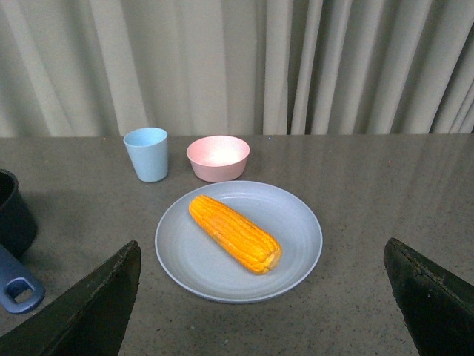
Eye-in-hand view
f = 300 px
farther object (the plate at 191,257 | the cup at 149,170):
the cup
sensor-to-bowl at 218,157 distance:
61 cm
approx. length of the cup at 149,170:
10 cm
